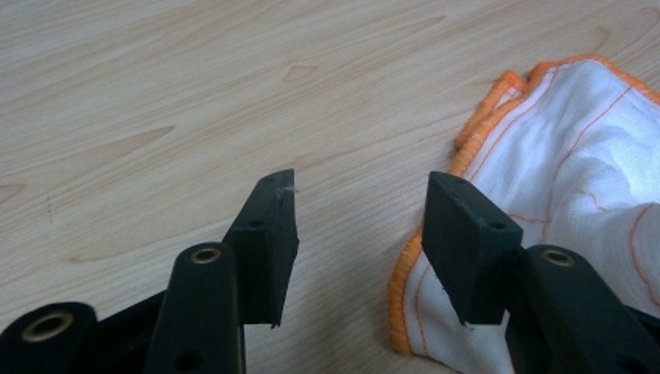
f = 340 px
1. What's the straight distance from the hem near (399, 293) over to the point at (472, 195) (centimetres)? No need to be exact.
5 centimeters
2. Which is further into the scene, the point at (576, 134) or the point at (472, 195)?
The point at (576, 134)
3. Can you tell how far the hem near (399, 293) is from the camera (centimetres)? No need to be exact.
11 centimeters
4. For my depth test, please say which of the point at (514, 89) and the point at (491, 340) is the farther object.
The point at (514, 89)
5. what is distance of the point at (156, 151) to the camera
Use centimetres. No need to be exact.
17 centimeters
